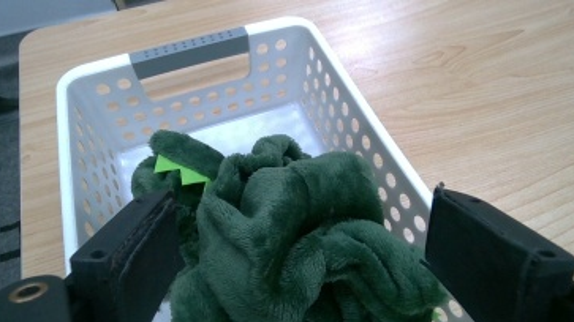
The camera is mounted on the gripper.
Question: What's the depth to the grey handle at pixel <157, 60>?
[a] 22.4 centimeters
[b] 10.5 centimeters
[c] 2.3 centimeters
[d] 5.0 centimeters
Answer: a

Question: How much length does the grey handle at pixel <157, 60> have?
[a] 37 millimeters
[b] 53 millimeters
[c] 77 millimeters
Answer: c

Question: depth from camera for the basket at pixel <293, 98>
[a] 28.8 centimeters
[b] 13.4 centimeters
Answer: a

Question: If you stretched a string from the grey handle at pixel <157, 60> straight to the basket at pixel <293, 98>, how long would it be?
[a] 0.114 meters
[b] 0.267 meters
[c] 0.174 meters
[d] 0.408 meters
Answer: a

